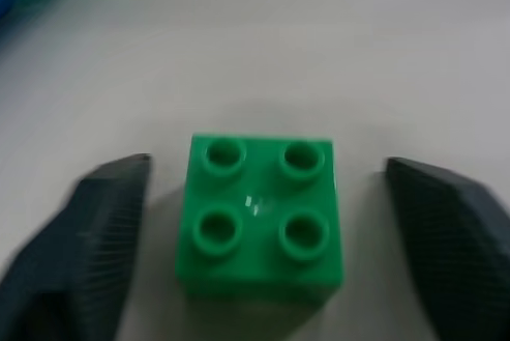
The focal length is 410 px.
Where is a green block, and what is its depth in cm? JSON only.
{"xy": [260, 216], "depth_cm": 8.5}
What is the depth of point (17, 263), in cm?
6.5
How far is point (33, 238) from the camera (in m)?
0.07
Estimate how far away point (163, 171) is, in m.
0.11
